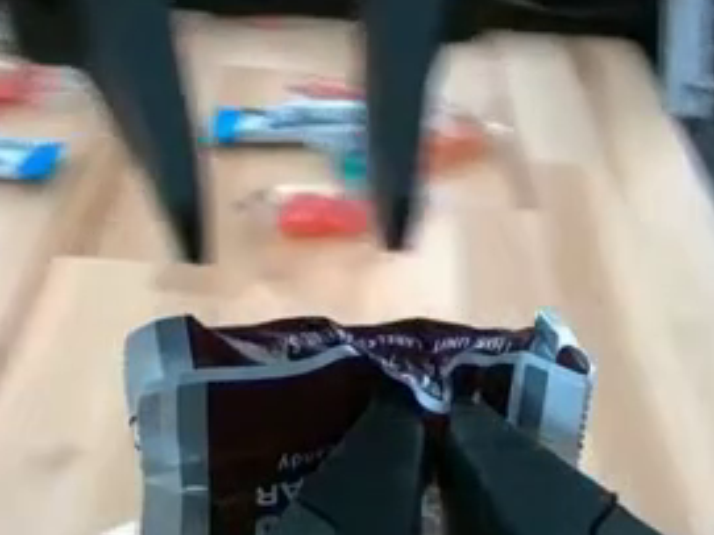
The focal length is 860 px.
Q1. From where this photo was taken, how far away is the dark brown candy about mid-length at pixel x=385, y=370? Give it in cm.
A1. 10.6 cm

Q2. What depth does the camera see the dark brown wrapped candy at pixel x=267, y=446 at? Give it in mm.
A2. 106 mm

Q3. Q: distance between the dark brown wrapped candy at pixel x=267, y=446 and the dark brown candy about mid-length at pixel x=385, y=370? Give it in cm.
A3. 1.8 cm

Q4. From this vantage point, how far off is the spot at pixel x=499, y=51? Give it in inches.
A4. 22.4 in

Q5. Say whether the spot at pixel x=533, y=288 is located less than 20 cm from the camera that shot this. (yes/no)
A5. no

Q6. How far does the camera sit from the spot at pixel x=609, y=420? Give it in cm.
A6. 32.0 cm

